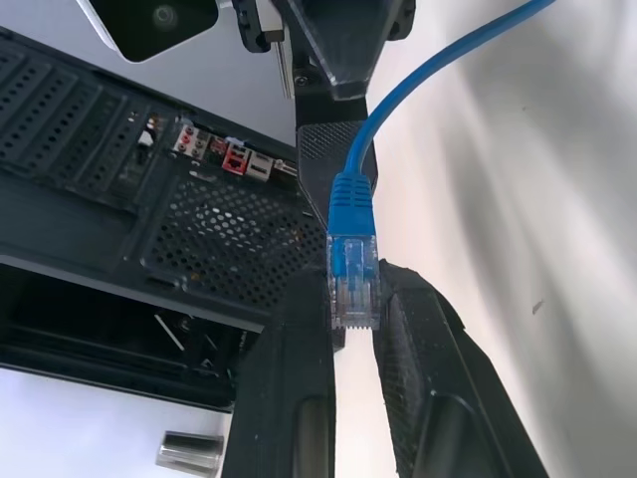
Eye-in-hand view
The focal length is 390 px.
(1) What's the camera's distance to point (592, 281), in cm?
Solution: roughly 12.8 centimeters
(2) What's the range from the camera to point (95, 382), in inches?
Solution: roughly 20.5 inches
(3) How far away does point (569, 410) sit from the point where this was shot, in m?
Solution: roughly 0.121 meters
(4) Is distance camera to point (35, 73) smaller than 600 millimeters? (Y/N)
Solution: Y
